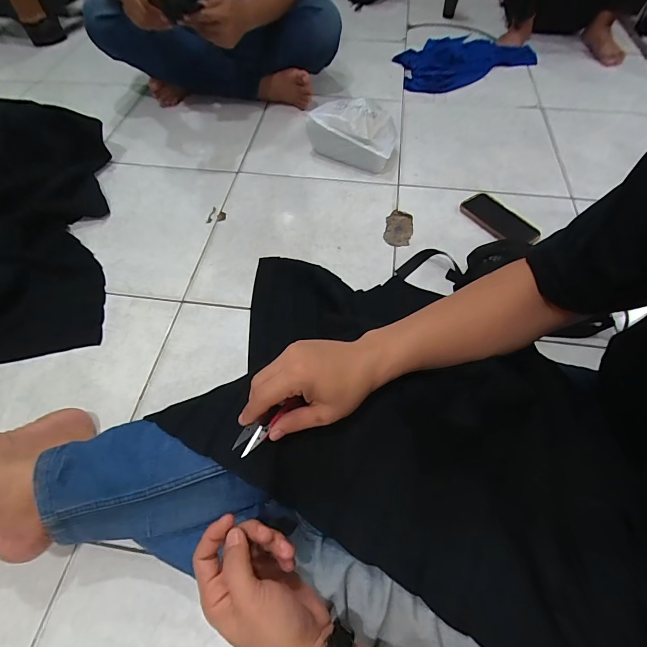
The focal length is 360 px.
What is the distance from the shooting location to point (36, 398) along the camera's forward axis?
584 millimetres

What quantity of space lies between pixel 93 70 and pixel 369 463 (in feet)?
4.455

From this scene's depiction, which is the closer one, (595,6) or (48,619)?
(48,619)

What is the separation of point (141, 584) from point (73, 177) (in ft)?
2.732

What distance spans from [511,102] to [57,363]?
4.174 feet

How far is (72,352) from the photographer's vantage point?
62.7 centimetres

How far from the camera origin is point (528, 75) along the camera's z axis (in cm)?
108.1

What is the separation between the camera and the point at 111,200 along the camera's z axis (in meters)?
0.848

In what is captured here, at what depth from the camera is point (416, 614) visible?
0.315 metres

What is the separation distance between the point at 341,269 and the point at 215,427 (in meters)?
0.407

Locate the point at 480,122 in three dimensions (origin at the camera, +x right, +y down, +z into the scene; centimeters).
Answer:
(42.2, -53.9, 96.8)

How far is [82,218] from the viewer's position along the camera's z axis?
0.790 metres

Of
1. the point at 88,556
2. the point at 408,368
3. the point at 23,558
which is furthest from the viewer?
the point at 88,556

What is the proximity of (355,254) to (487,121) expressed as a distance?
60.7 centimetres

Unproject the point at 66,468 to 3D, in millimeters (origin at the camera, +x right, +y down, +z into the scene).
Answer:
(-295, 166, 413)

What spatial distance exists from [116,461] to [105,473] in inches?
0.63

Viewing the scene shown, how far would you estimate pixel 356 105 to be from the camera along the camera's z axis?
83.6 centimetres

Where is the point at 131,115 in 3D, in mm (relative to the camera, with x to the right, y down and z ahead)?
(-541, -586, 1015)

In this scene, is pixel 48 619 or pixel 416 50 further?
pixel 416 50

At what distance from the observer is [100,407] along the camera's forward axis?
0.573m

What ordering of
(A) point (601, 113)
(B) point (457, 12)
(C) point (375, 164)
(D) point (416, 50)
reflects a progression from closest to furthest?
1. (C) point (375, 164)
2. (A) point (601, 113)
3. (D) point (416, 50)
4. (B) point (457, 12)

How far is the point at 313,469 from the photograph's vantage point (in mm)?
384

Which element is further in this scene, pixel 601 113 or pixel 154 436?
pixel 601 113
